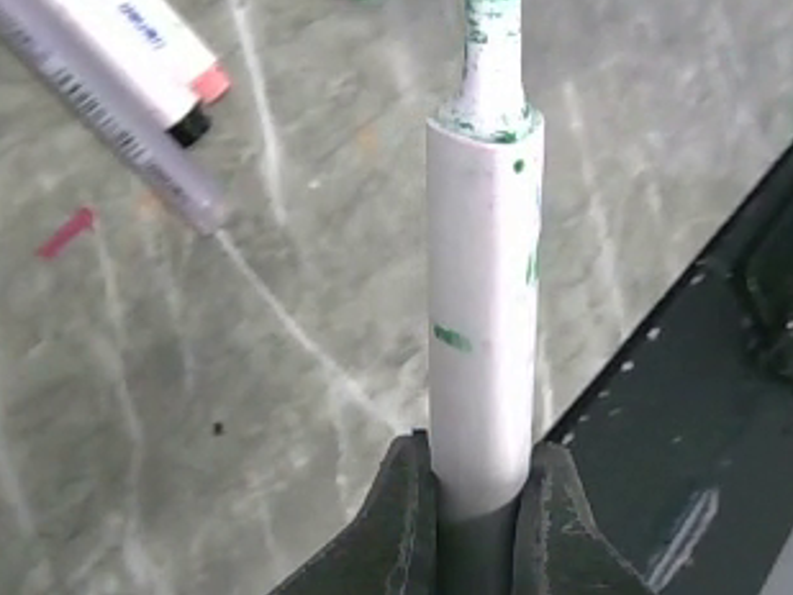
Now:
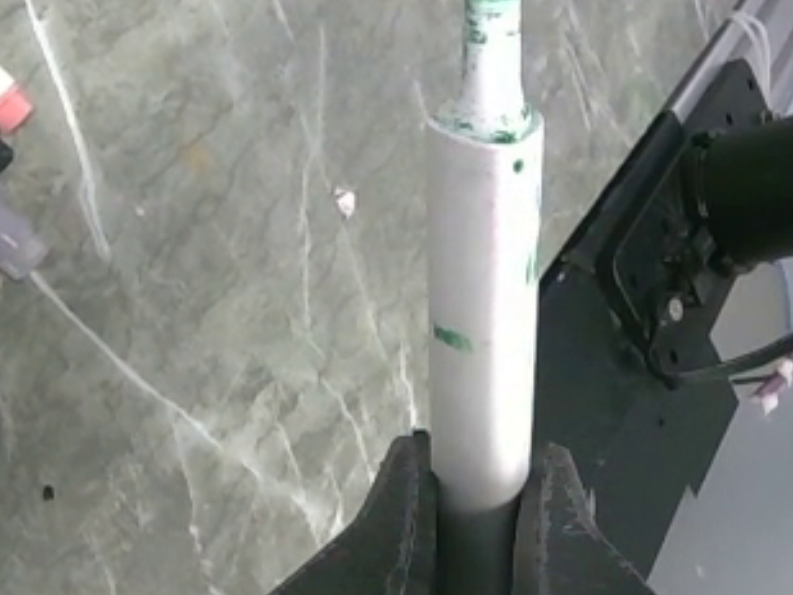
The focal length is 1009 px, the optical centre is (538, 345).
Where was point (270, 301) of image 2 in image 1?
[423, 276]
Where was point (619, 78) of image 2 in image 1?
[765, 93]
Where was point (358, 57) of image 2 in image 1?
hidden
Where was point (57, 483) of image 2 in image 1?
[227, 421]
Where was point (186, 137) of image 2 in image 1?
[358, 120]
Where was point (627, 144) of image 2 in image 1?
[769, 157]
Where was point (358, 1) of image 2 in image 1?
hidden
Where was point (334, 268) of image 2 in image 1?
hidden
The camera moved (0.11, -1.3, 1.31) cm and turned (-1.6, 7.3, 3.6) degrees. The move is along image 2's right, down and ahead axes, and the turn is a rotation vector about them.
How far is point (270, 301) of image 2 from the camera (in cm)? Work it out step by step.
Same point in image 1: (423, 276)
Lens distortion: small
With the camera's turn undone = (423, 276) rotated by (1.6, -7.3, -3.6) degrees = (285, 257)
Parallax in y = 257 − 301 = -44 px
Pixels from centre = 257 − 345 = -88 px
Depth = (focal length × move down − pixels from centre × move ahead) / parallax = (1009 × (-1.3) − (-88) × 1.31) / (-44) = (-1311.7 − (-115.28)) / (-44) = -1196.42 / (-44) = 27.2 cm
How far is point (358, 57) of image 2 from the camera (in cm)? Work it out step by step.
Same point in image 1: hidden, so can't triangulate
Depth by eye ≈ 31.6 cm
